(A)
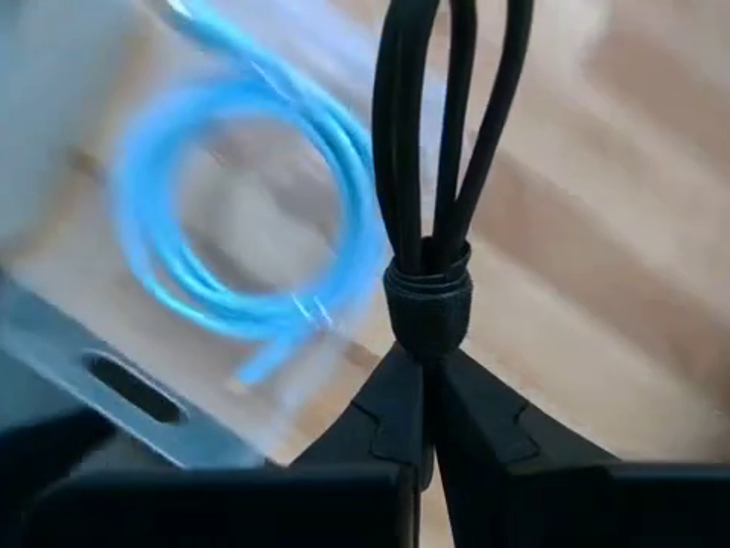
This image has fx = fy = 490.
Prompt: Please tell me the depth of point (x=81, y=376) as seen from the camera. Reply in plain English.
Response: The depth of point (x=81, y=376) is 31.6 cm.

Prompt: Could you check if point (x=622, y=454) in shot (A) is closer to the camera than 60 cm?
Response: yes

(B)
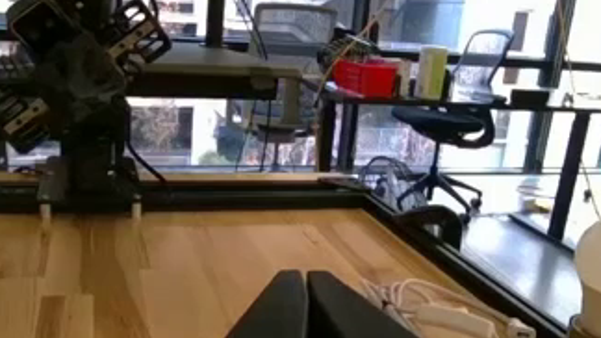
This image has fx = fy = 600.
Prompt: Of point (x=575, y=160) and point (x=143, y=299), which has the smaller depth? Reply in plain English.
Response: Looking at point (x=575, y=160) and point (x=143, y=299), what sits nearer the lens is point (x=143, y=299).

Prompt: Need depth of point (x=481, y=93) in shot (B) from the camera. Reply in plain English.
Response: The camera depth at point (x=481, y=93) in shot (B) is 282.5 cm.

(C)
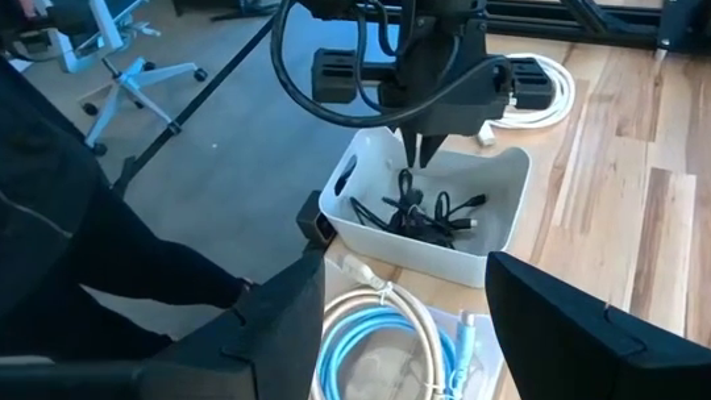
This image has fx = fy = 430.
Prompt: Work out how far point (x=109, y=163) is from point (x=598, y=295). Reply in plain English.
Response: In the real scene, point (x=109, y=163) and point (x=598, y=295) are separated by 222.0 cm, point to point.

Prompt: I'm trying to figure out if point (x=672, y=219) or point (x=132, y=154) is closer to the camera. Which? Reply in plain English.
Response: Between point (x=672, y=219) and point (x=132, y=154), the one that comes first in depth is point (x=672, y=219).

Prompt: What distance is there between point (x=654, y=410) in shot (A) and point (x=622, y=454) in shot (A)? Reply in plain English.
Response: Measured point to point, point (x=654, y=410) in shot (A) and point (x=622, y=454) in shot (A) are 3.3 cm apart.

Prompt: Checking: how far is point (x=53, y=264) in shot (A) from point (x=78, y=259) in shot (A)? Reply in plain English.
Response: A straight line from point (x=53, y=264) in shot (A) to point (x=78, y=259) in shot (A) would be 1.7 cm long.

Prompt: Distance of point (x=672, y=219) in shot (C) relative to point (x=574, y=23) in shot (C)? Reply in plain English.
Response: Measured in 3D, the distance from point (x=574, y=23) in shot (C) to point (x=672, y=219) in shot (C) is 36.2 cm.

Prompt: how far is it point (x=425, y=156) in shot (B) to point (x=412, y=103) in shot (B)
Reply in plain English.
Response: Straight-line distance, point (x=425, y=156) in shot (B) to point (x=412, y=103) in shot (B): 144.2 cm.

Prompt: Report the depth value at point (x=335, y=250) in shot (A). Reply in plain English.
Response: The camera sees point (x=335, y=250) in shot (A) at a depth of 29.1 cm.

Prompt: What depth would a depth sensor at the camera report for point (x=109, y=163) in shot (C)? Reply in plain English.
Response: Relative to the camera, point (x=109, y=163) in shot (C) sits at a depth of 209.4 cm.

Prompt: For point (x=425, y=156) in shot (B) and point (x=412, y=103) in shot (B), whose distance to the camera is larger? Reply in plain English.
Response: Between point (x=425, y=156) in shot (B) and point (x=412, y=103) in shot (B), the more distant from the lens is point (x=425, y=156) in shot (B).

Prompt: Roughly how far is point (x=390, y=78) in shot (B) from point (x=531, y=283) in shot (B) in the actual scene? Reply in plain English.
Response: The Euclidean distance from point (x=390, y=78) in shot (B) to point (x=531, y=283) in shot (B) measures 119.2 cm.

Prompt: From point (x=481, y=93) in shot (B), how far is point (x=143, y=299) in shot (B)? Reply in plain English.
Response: The distance from point (x=481, y=93) in shot (B) to point (x=143, y=299) in shot (B) is 252.9 cm.

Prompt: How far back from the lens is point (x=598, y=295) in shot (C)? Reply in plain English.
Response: Point (x=598, y=295) in shot (C) sits 41.1 cm from the camera.

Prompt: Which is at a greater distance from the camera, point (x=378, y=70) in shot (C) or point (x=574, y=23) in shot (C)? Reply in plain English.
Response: Given point (x=378, y=70) in shot (C) and point (x=574, y=23) in shot (C), the farther one from the lens is point (x=574, y=23) in shot (C).

